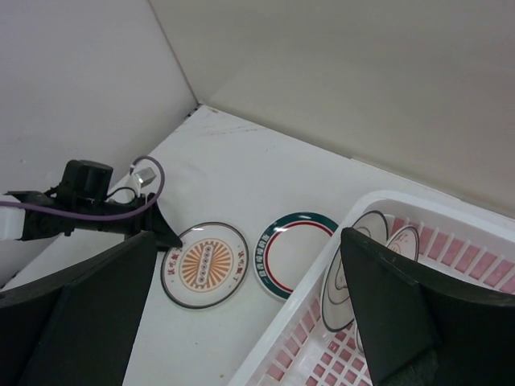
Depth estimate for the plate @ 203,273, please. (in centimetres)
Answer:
I'd say 60.9 centimetres.
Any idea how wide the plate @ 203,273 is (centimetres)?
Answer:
17.9 centimetres or so.
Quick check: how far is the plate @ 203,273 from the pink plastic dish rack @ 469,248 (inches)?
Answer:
Approximately 17.3 inches.
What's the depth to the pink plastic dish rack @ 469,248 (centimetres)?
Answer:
43.0 centimetres or so.
